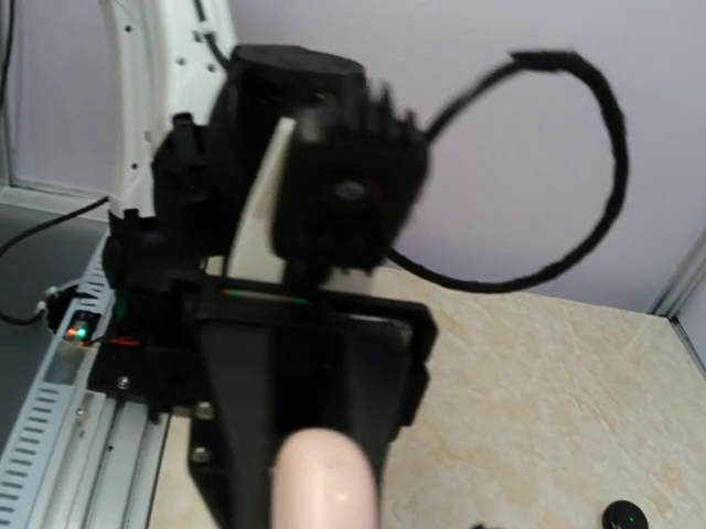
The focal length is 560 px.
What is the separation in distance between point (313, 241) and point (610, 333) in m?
0.72

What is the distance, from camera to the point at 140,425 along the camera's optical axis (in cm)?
47.0

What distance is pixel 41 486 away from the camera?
39.6 centimetres

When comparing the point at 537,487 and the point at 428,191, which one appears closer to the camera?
the point at 537,487

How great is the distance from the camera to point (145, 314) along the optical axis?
20.11 inches

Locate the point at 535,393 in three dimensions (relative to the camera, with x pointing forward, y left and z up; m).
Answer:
(0.623, -0.217, -0.149)

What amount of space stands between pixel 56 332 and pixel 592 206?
0.70 meters

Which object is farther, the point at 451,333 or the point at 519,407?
the point at 451,333

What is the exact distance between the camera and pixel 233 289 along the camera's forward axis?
7.31 inches

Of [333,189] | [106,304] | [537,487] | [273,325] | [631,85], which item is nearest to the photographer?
[333,189]

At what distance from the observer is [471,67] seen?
24.98 inches

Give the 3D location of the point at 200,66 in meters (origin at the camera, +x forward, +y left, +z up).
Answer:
(0.310, 0.085, 0.115)

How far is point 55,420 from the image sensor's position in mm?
445

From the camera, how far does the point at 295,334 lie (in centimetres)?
17.3

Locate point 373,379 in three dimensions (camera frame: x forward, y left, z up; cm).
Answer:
(16.5, -0.8, -3.4)

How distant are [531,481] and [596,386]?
0.20 metres

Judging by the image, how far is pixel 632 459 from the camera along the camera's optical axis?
22.64 inches

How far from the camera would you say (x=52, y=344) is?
0.51 meters

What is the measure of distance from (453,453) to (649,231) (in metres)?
0.50

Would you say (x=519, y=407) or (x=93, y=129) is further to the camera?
(x=93, y=129)

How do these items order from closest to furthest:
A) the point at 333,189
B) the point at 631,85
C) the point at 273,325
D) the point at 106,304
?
1. the point at 333,189
2. the point at 273,325
3. the point at 106,304
4. the point at 631,85

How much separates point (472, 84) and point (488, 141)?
0.08 m

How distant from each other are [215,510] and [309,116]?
12.1 cm
